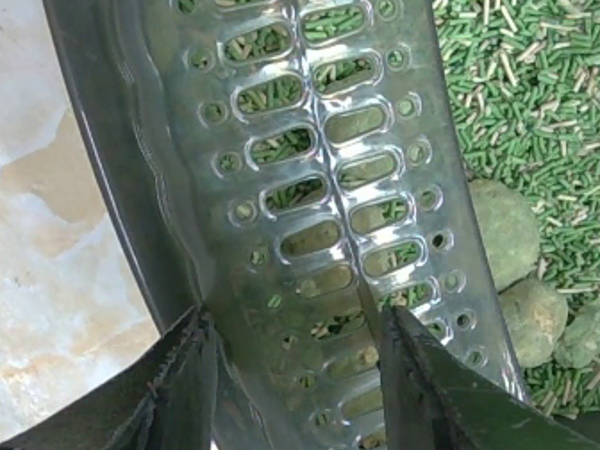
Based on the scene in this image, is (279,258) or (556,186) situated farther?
(556,186)

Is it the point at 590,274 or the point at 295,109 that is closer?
the point at 295,109

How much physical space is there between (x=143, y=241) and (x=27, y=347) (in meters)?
0.093

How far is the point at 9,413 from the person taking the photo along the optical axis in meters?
0.215

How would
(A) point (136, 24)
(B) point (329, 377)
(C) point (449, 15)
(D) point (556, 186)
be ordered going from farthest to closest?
(D) point (556, 186) → (C) point (449, 15) → (B) point (329, 377) → (A) point (136, 24)

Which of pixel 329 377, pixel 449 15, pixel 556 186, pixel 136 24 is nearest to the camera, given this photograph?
pixel 136 24

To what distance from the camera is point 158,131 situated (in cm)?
13.3

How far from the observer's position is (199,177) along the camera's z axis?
135mm

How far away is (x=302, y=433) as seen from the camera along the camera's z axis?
0.494 feet

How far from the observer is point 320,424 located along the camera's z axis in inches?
5.93

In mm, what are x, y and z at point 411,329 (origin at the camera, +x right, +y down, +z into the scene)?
(21, 20, 131)

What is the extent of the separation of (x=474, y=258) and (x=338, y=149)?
4.1 centimetres

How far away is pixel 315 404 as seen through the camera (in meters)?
0.149

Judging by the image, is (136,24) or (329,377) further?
(329,377)

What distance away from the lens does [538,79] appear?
20.0cm

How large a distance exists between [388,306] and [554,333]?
0.089 metres

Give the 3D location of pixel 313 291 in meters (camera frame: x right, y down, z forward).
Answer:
(0.003, 0.014, 0.144)

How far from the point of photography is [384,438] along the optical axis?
155 millimetres

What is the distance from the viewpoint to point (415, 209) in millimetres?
146

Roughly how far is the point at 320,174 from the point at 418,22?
36 millimetres

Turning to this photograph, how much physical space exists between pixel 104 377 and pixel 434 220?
0.409 ft

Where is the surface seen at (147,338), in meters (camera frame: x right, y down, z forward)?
(-0.048, 0.036, 0.218)

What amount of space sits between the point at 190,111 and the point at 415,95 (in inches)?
1.78
